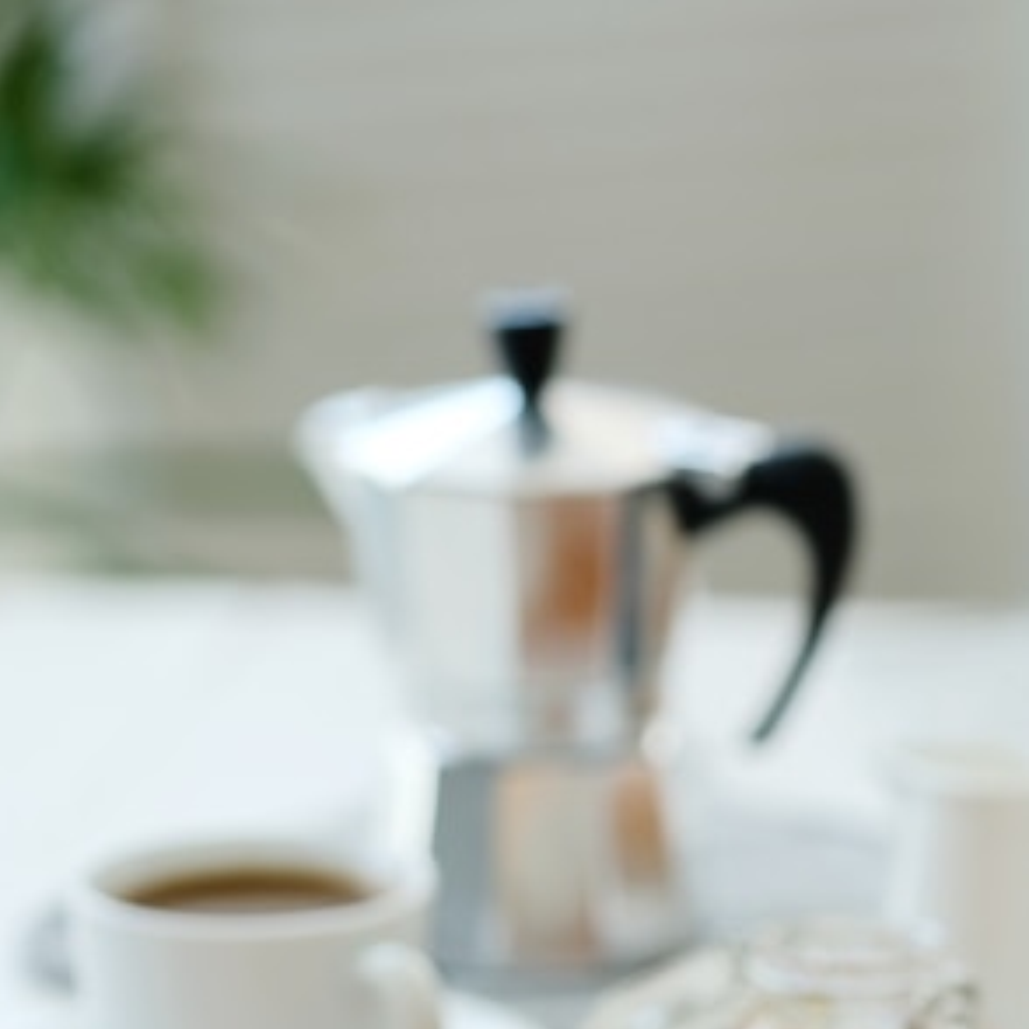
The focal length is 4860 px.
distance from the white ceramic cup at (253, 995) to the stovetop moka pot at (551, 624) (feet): 0.9
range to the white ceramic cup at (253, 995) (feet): 4.2
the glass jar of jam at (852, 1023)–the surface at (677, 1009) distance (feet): 0.5
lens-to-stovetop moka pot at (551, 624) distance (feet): 5.0
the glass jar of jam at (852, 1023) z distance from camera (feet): 4.1
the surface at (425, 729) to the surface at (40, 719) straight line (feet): 1.2
